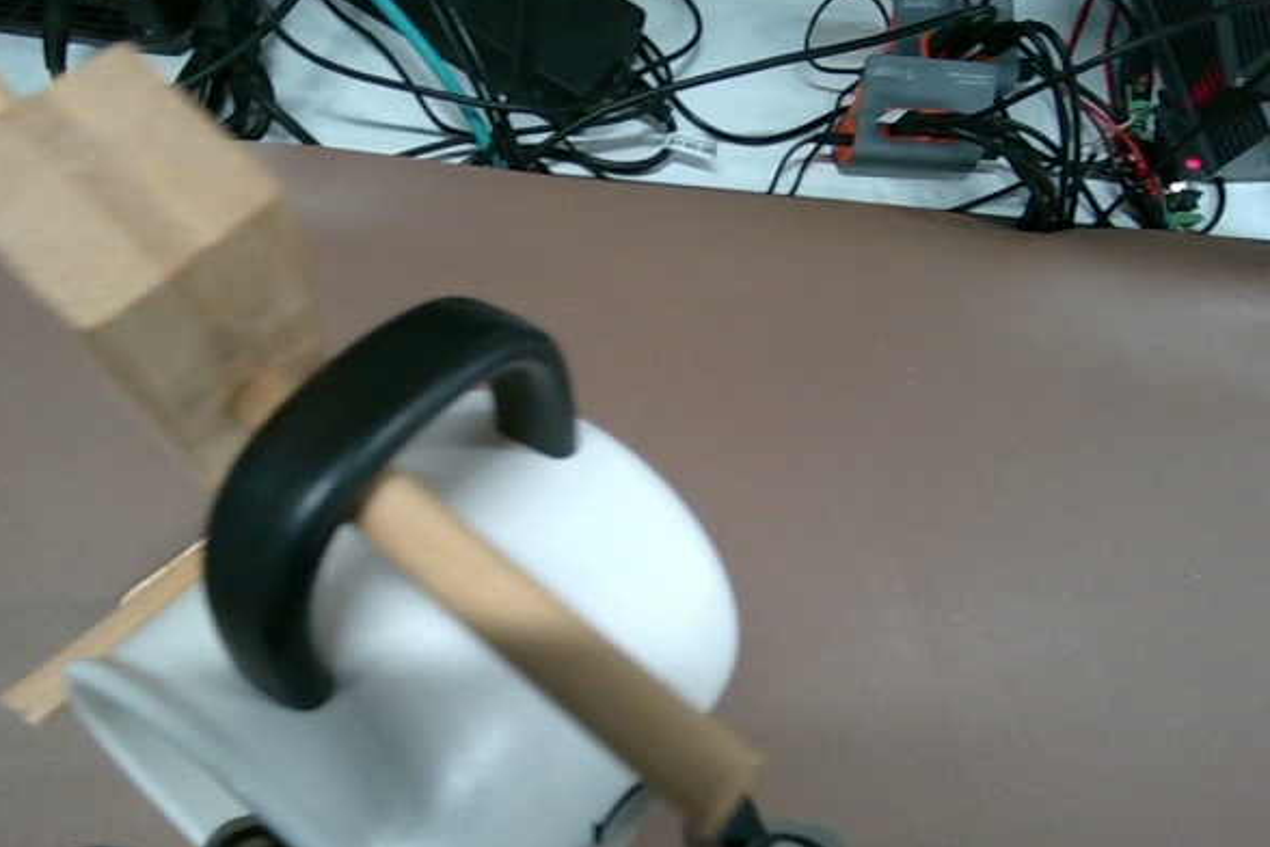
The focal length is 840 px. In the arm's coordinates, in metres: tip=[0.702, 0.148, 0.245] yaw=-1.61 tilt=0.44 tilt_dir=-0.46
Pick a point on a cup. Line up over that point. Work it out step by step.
Cup: at (471, 688)
Where the gripper would land: (533, 796)
Gap right in the picture ≈ -0.016 m
Gap up in the picture ≈ 0.016 m
Picture right, in the arm's axes = (cos(yaw), sin(yaw)) = (cos(-1.61), sin(-1.61)) = (-0.039, -0.999)
Picture up, in the arm's axes = (-sin(yaw), cos(yaw)) = (0.999, -0.039)
Move = gap right * picture right + gap up * picture up = -0.016 * (-0.039, -0.999) + 0.016 * (0.999, -0.039) = (0.017, 0.015) m
Goal = tip + move = (0.702, 0.148) + (0.017, 0.015) = (0.719, 0.163) m
Distance to move = sqrt(0.017^2 + 0.015^2) = 0.023 m
Lined up before moving (within 0.02 m)? 0.023 >= 0.02, so no
